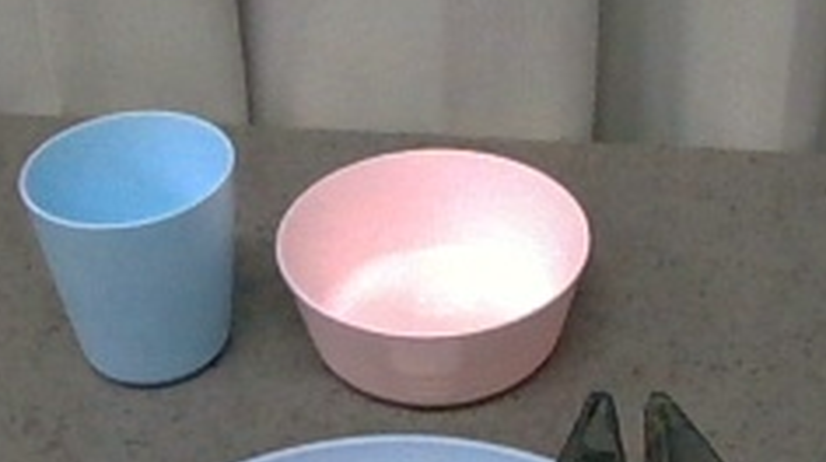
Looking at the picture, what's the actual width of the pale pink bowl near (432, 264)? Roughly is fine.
Probably around 4 inches.
